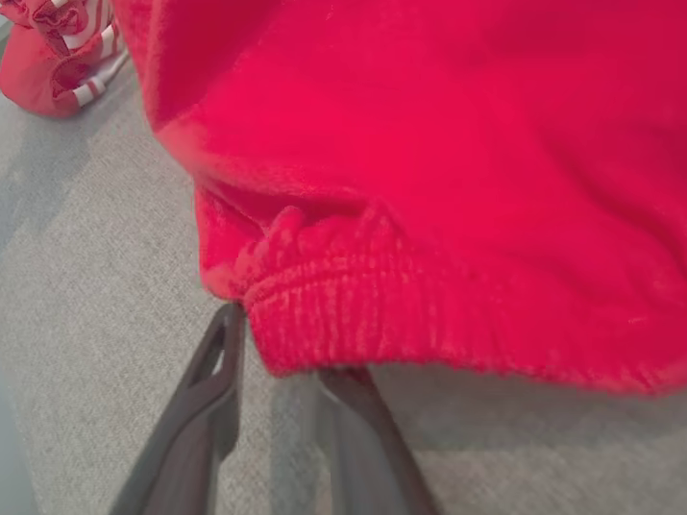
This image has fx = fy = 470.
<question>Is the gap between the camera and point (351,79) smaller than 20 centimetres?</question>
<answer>yes</answer>
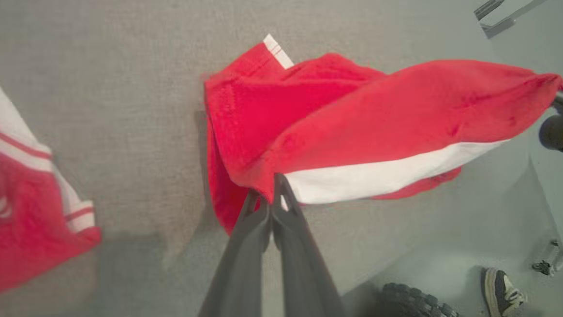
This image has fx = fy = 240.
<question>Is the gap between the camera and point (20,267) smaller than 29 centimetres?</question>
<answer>yes</answer>
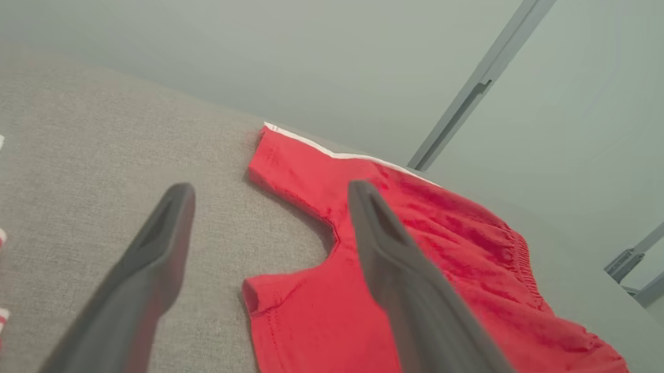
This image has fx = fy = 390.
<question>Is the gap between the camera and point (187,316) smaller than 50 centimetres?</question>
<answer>yes</answer>
